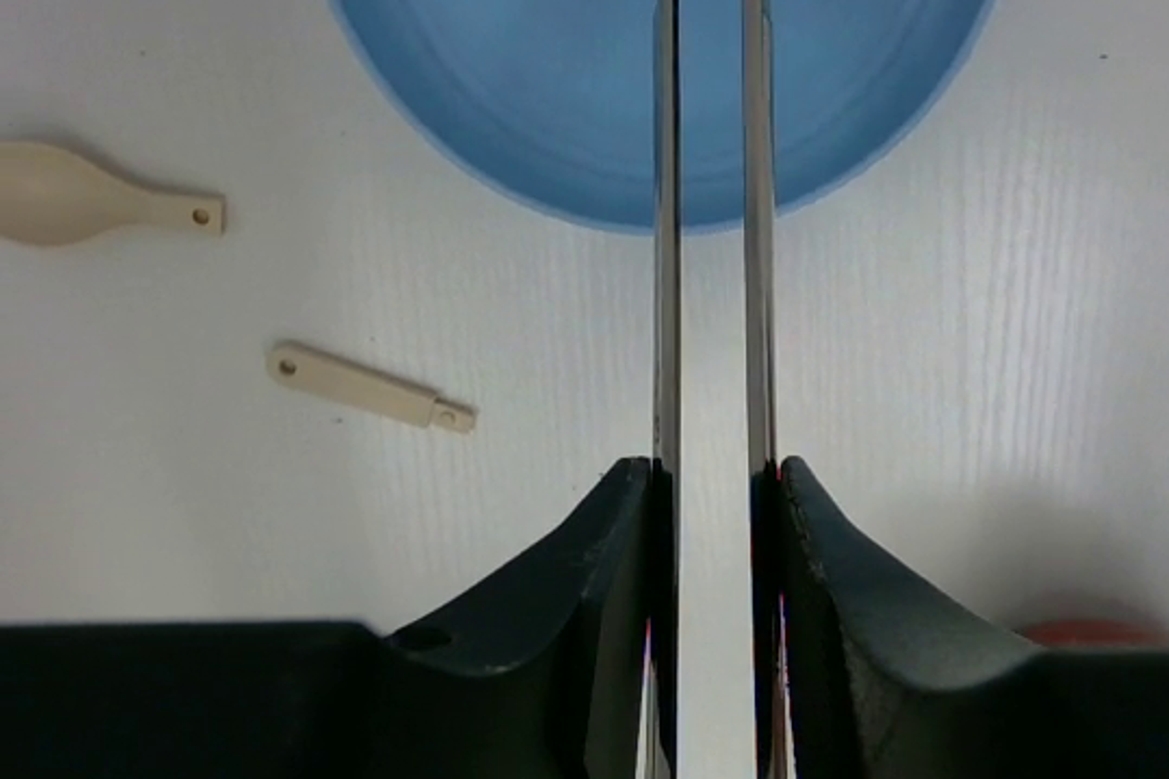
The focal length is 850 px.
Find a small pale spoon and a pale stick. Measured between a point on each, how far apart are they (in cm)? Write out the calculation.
Small pale spoon: pixel (66, 189), depth ≈ 26.9 cm
Pale stick: pixel (369, 387), depth ≈ 29.6 cm
Gap across the image ≈ 10.9 cm
Depth gap = 29.6 - 26.9 = 2.7 cm
Total distance = sqrt(gap across the image^2 + depth gap^2) = sqrt(10.9^2 + 2.7^2) = 11.2 cm
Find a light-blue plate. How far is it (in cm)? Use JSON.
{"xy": [499, 42], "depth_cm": 26.1}
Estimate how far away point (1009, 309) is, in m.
0.293
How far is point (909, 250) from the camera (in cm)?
28.7
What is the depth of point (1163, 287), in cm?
29.1
